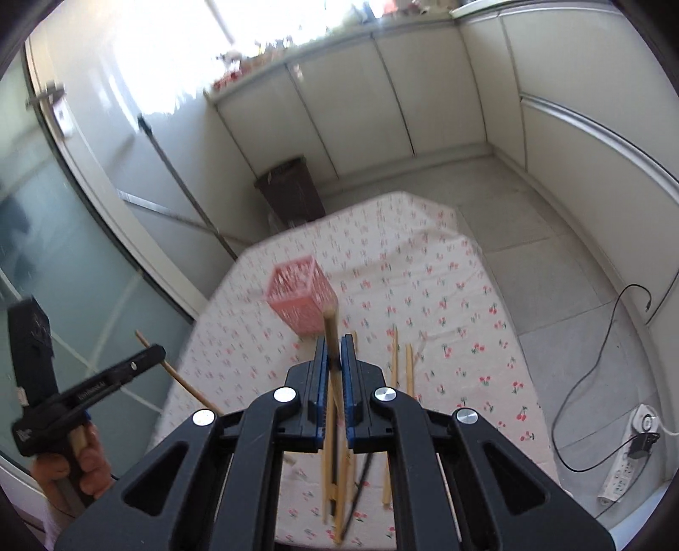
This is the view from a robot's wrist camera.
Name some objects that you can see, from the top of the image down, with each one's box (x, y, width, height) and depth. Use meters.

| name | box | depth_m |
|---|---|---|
| black trash bin | [255, 156, 70, 72] | 1.015 |
| pink plastic basket | [266, 256, 72, 80] | 0.409 |

